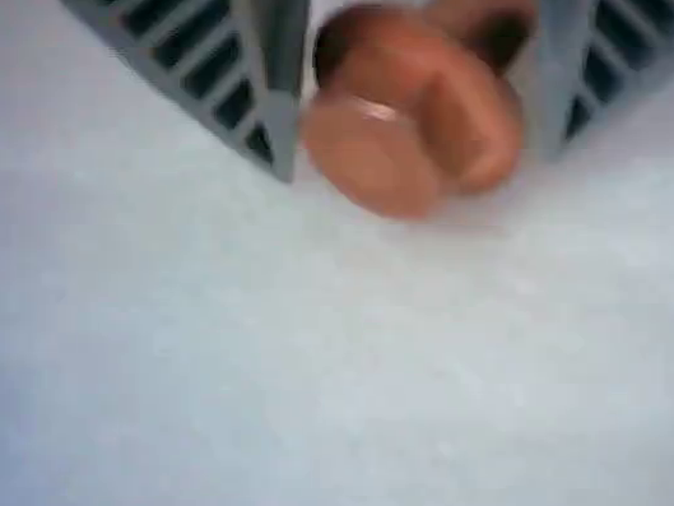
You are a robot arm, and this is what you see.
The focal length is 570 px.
| range offset the point at (548, 204) behind the point at (78, 75) | 2 cm |
| the point at (600, 264) distance from viewpoint | 15 cm |
| the point at (664, 119) / the point at (548, 204) distance | 3 cm |
| the point at (73, 83) distance from lens | 12 cm |
| depth at the point at (664, 119) | 14 cm |
| the point at (161, 210) z distance from camera | 13 cm |
| the point at (268, 226) distance from the point at (73, 83) | 5 cm |
| estimated 3D distance, the point at (161, 210) to the point at (600, 264) | 11 cm |
